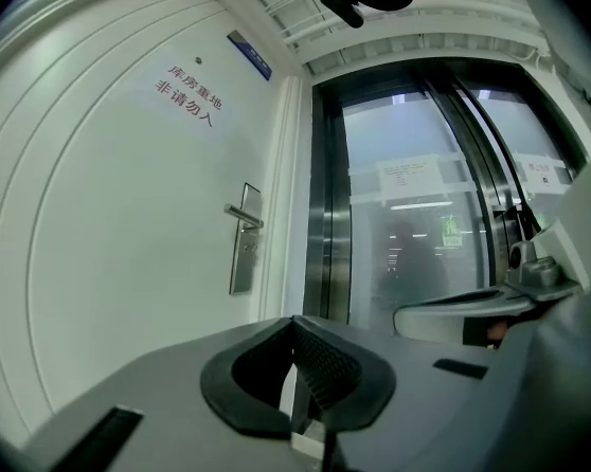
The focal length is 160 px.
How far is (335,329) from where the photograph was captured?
8.2 centimetres

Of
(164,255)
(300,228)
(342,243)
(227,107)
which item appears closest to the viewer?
(164,255)

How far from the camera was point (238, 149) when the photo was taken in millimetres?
449

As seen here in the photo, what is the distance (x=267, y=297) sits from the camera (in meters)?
0.479

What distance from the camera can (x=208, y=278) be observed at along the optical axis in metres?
0.350

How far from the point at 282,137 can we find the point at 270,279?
569 millimetres

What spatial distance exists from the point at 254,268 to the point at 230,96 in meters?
0.574

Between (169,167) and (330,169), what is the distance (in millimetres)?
850

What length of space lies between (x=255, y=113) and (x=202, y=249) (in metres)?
0.532

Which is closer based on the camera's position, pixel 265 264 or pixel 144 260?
pixel 144 260

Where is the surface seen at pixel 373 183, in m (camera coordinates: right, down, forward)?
(0.416, -0.281, 0.794)

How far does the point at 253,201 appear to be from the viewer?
0.497m

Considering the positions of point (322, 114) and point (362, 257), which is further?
point (322, 114)

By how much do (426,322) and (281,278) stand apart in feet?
1.553

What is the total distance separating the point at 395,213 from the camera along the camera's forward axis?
2.321 ft

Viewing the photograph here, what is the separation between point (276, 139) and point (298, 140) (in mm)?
129

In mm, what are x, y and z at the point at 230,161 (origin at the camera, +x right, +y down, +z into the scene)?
(-187, -219, 422)

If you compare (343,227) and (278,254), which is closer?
(278,254)

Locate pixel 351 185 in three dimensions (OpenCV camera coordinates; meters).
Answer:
(0.310, -0.281, 0.852)

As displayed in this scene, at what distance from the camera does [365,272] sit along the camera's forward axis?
2.363 ft

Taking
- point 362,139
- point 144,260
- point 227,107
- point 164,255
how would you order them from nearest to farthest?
1. point 144,260
2. point 164,255
3. point 227,107
4. point 362,139

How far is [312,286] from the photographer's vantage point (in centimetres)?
70.3

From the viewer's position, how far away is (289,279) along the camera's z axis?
0.595 metres
